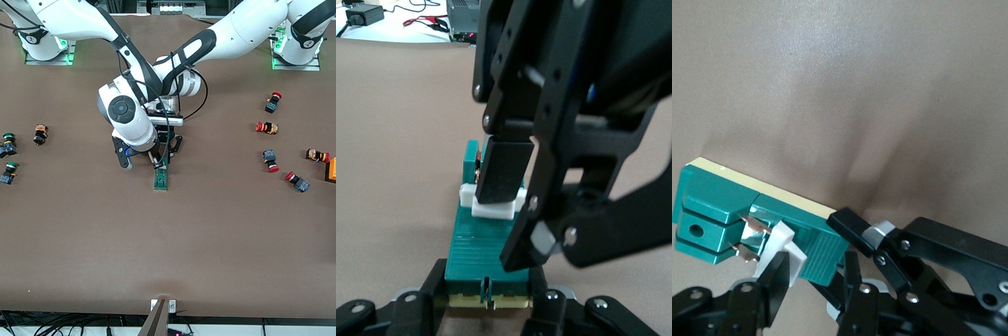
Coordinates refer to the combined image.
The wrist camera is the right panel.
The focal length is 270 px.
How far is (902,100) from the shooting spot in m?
0.170

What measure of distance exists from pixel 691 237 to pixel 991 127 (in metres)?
0.196

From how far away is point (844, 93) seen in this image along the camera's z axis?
0.170m

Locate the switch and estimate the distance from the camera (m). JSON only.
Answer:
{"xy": [714, 204], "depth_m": 0.153}

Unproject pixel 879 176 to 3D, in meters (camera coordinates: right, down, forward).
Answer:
(0.027, 0.006, 0.186)

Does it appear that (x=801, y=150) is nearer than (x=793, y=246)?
No

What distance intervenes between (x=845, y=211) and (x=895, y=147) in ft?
0.177

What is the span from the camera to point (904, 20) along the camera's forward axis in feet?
0.513

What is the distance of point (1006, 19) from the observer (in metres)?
0.153

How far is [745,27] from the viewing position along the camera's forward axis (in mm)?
162

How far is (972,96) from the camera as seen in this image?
16.6 cm

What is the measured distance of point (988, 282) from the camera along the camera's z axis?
0.403ft

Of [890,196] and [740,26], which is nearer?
[740,26]

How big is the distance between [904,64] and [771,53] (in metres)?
0.082

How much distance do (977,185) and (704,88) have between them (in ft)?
0.630

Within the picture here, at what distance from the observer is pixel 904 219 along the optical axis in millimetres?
194

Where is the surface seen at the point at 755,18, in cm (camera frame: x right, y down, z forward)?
(-5.1, -9.0, 16.0)
